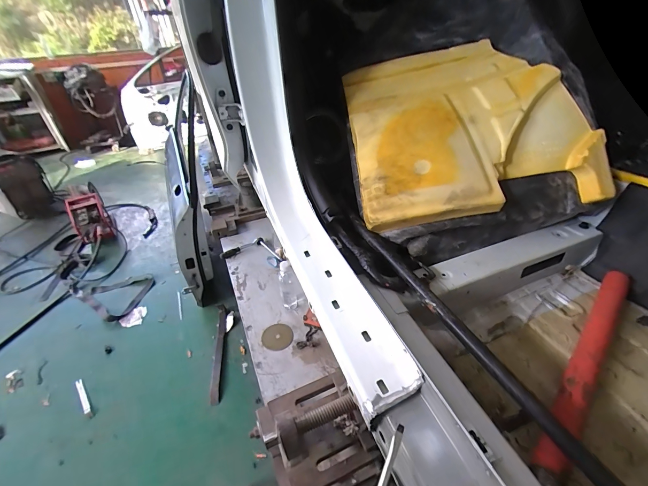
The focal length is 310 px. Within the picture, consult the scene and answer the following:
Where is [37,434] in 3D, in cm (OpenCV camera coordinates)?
(-128.8, 86.1, 137.2)

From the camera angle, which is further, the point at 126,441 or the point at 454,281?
the point at 126,441

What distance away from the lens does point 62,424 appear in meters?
1.406

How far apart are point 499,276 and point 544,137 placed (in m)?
0.339

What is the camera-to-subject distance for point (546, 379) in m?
0.538

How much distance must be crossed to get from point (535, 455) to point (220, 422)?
51.82 inches

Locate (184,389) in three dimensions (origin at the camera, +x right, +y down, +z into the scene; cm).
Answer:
(-68.5, 72.0, 149.8)

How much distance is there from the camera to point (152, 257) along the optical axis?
2.424m

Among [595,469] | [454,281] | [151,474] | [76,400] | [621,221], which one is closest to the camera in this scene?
[595,469]

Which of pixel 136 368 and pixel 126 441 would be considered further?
pixel 136 368

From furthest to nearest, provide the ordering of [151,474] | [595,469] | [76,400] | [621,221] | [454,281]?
1. [76,400]
2. [151,474]
3. [621,221]
4. [454,281]
5. [595,469]

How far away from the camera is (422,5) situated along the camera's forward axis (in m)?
0.898

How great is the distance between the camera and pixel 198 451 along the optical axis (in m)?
1.295

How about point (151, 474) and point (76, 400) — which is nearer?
point (151, 474)

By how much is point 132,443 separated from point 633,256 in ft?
6.131

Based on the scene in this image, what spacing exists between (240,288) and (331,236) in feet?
2.187

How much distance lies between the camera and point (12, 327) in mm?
2046

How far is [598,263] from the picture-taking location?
0.739 m

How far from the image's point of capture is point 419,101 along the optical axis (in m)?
0.758

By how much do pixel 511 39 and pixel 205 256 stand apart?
1647 millimetres

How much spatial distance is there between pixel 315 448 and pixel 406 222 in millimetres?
465

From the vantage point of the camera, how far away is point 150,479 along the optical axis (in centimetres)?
122.8

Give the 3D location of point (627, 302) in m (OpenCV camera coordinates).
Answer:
(0.648, 0.127, 0.653)
